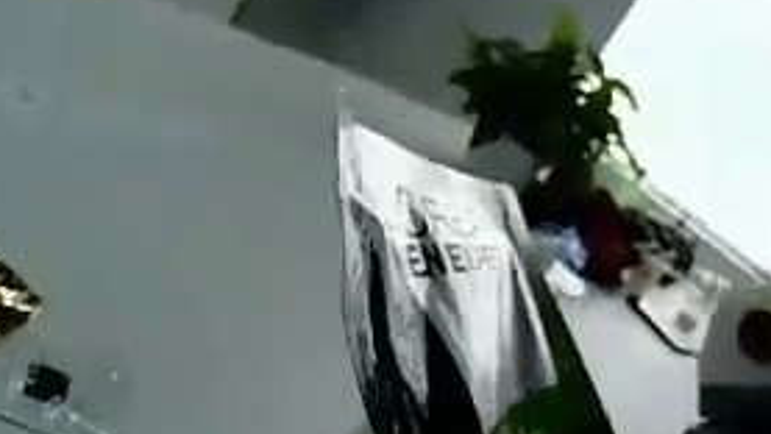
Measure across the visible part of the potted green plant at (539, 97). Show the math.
True size ≈ 33.4 cm
Endpoints: (507, 39), (592, 192)
Size in the image = √((592 − 507)² + (192 − 39)²) = 175 px
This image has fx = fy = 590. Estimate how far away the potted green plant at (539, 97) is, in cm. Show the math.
Depth = focal length × true size ÷ size in the image = 590 × 33.4 ÷ 175 = 112.6 cm
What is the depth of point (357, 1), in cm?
307.5
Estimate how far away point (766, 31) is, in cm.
214.8
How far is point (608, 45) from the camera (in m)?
2.469
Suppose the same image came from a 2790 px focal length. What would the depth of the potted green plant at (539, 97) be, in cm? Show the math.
Depth = focal length × true size ÷ size in the image = 2790 × 33.4 ÷ 175 = 532.5 cm
